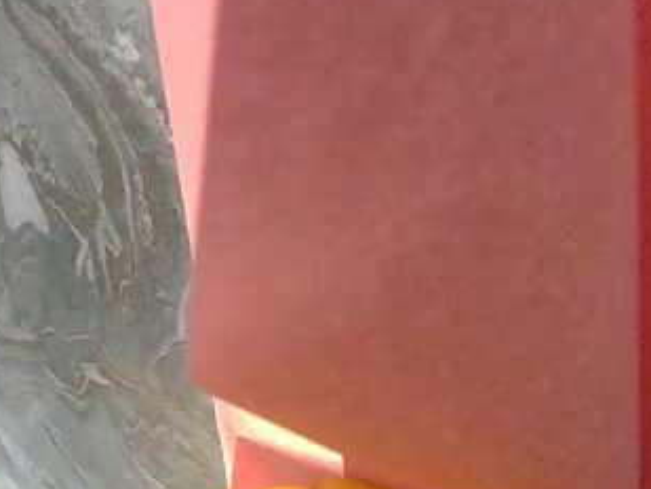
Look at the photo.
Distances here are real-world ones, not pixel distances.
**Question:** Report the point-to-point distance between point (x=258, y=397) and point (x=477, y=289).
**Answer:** about 0.037 metres

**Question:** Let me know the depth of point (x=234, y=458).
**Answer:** about 0.112 metres

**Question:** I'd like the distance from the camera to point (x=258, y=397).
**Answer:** about 0.095 metres

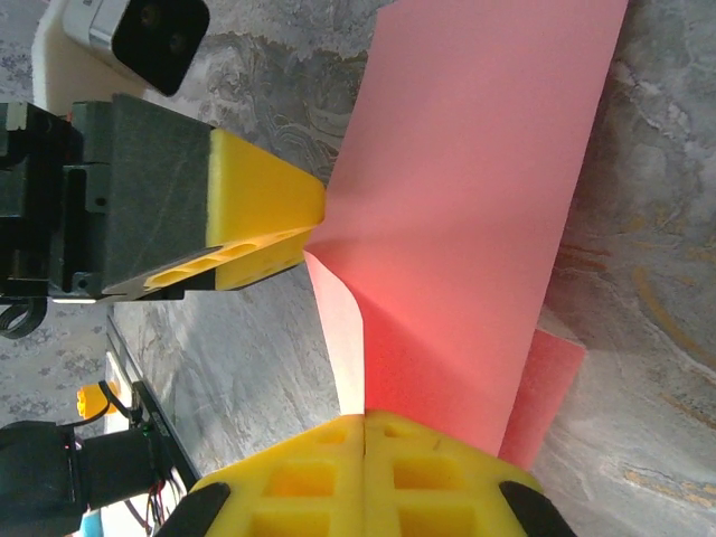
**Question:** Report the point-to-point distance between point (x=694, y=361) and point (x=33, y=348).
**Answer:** about 0.744 metres

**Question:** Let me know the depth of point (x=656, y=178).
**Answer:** about 0.100 metres

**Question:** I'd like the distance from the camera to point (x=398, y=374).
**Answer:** about 0.132 metres

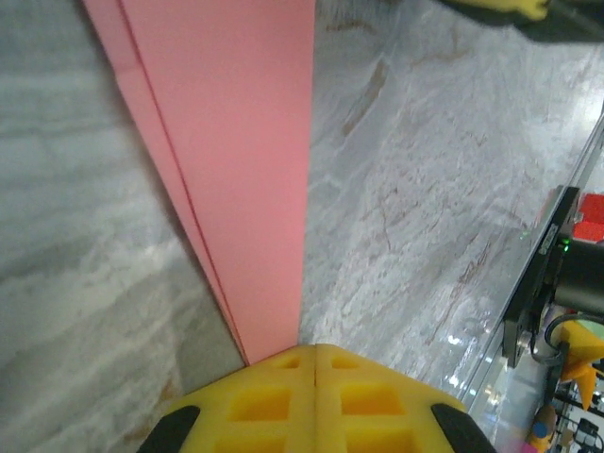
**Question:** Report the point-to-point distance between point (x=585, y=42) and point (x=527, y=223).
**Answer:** about 0.221 metres

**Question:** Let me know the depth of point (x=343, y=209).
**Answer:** about 0.094 metres

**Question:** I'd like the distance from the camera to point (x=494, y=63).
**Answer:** about 0.151 metres

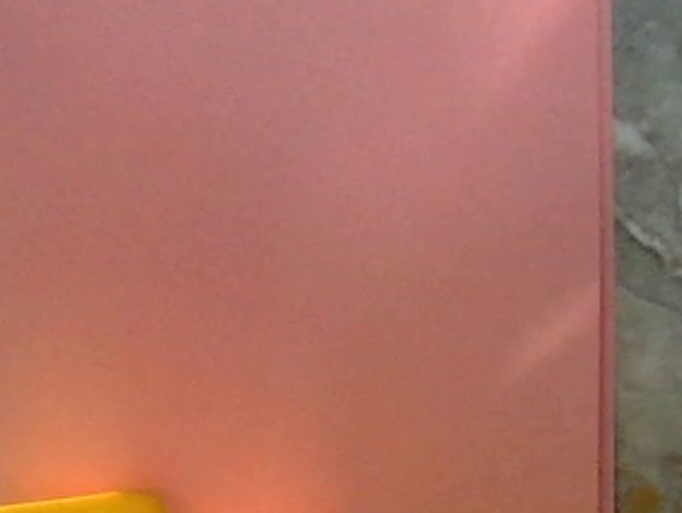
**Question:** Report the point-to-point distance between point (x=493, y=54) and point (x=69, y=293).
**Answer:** about 0.070 metres

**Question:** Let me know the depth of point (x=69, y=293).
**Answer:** about 0.110 metres

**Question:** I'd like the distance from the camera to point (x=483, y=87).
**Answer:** about 0.068 metres

